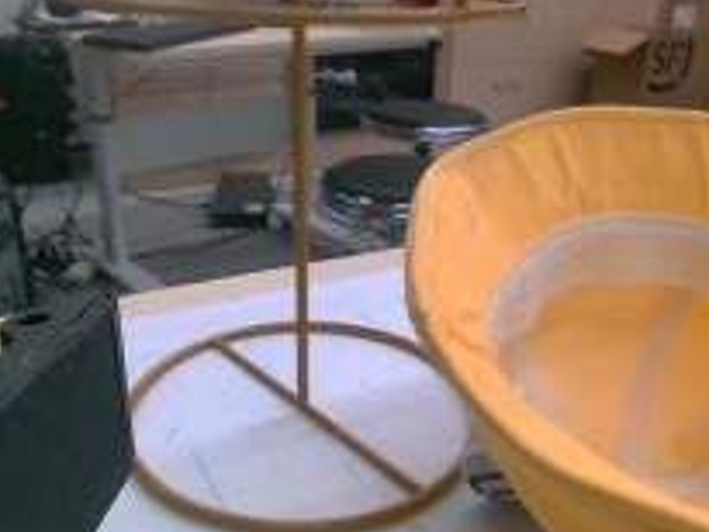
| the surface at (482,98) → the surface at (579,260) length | 9.5 ft |
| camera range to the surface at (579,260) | 0.9 ft |
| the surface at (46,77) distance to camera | 8.5 ft |
